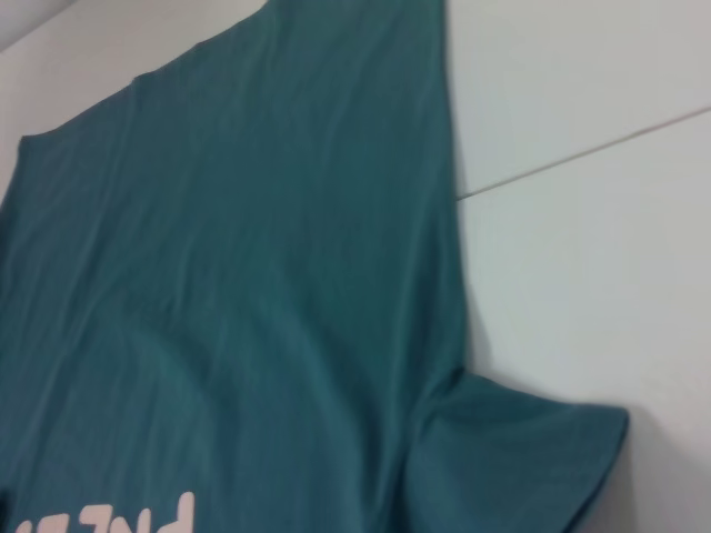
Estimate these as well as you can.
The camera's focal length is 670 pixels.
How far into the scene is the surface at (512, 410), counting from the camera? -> The depth of the surface at (512, 410) is 0.314 m.
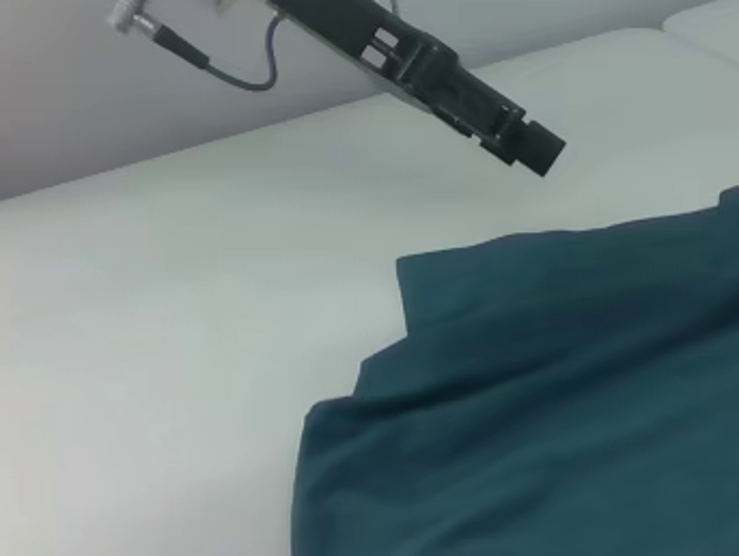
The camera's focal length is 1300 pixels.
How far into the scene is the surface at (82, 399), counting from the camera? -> The depth of the surface at (82, 399) is 0.600 m.
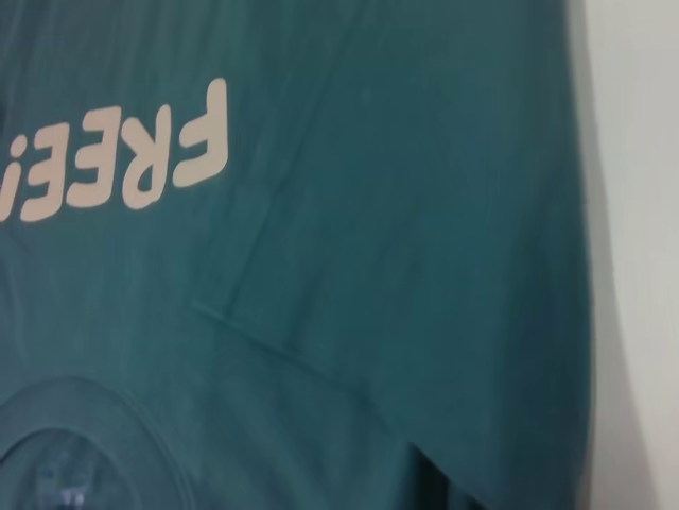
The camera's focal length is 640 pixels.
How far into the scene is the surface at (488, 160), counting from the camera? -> The depth of the surface at (488, 160) is 0.219 m.
